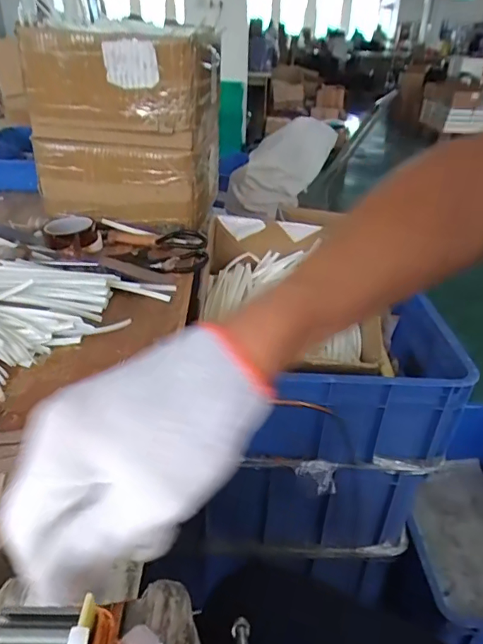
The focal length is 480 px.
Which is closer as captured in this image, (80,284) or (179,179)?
(80,284)

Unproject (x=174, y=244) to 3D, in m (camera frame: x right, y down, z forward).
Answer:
(-0.135, -0.155, 0.962)

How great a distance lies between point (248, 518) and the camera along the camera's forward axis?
36.56 inches

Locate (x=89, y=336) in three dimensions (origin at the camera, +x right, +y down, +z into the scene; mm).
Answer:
(-207, 20, 653)

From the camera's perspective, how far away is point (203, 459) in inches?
8.20

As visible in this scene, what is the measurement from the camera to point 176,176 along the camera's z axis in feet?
3.29

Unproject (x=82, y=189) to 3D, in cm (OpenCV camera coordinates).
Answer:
(-34.3, -28.6, 103.8)

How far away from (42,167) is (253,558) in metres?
0.92

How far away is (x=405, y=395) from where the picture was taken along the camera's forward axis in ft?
2.52

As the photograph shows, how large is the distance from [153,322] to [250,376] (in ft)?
1.61

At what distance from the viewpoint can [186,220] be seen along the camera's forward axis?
3.419 feet

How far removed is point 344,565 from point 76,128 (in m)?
1.05

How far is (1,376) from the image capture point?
1.882ft

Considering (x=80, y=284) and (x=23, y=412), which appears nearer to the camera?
(x=23, y=412)

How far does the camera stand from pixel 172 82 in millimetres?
921

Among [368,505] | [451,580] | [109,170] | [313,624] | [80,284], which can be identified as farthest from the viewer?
[451,580]

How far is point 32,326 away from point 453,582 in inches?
45.46

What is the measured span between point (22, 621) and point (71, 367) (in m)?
0.46

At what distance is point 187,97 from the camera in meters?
0.95

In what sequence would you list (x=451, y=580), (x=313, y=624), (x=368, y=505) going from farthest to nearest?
(x=451, y=580) → (x=368, y=505) → (x=313, y=624)

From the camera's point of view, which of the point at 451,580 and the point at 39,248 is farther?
the point at 451,580

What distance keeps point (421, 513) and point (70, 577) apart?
1375 mm

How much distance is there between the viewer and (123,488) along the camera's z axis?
20.3cm
